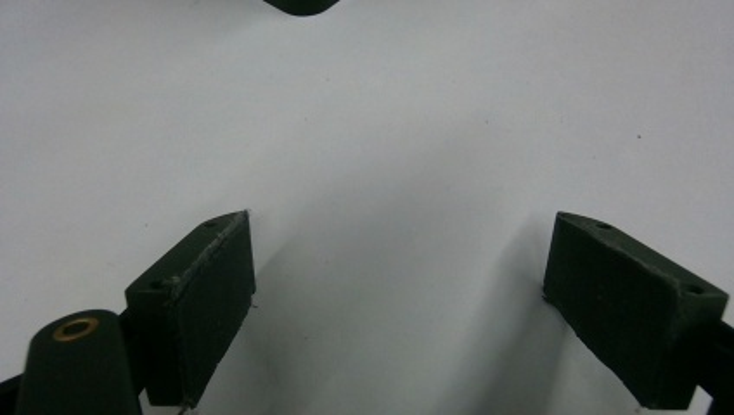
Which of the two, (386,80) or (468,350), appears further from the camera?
(386,80)

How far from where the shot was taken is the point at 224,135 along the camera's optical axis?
0.13 metres

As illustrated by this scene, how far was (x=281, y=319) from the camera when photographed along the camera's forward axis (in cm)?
9.1

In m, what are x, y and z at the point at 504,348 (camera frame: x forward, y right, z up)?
(0.087, 0.032, -0.033)

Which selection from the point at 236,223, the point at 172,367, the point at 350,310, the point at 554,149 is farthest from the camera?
the point at 554,149

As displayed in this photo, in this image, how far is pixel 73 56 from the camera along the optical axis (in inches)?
5.95

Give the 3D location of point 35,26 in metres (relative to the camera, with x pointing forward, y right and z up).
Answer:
(0.159, -0.141, 0.077)

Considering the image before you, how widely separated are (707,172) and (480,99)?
0.256 ft

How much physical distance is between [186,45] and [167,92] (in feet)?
0.08

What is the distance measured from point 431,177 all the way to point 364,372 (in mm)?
63

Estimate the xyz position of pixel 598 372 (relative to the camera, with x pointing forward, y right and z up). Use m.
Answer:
(0.085, 0.053, -0.038)

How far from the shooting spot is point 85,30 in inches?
6.21

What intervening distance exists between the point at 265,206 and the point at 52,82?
107 millimetres

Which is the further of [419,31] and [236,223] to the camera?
[419,31]

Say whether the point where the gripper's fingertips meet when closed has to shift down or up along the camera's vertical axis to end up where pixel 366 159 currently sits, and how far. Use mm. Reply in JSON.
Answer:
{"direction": "up", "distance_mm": 24}

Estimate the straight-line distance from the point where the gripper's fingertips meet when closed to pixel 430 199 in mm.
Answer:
16

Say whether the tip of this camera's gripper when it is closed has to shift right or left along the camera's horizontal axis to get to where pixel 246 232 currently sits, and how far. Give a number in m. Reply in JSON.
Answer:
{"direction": "left", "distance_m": 0.039}

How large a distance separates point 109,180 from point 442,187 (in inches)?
4.35

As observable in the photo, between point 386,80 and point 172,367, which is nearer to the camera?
point 172,367

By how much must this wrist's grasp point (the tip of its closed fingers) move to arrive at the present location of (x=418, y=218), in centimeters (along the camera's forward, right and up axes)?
(0.5, 0.6, 0.4)

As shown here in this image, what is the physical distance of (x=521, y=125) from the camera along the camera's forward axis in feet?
0.44

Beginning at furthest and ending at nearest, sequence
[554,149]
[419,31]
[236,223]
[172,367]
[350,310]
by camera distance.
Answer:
[419,31], [554,149], [350,310], [236,223], [172,367]

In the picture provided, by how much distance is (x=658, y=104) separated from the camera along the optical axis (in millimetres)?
139

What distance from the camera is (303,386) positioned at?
0.10 metres

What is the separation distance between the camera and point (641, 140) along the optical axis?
0.13 meters

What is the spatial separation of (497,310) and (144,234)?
3.82 inches

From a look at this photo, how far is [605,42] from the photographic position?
15.4 centimetres
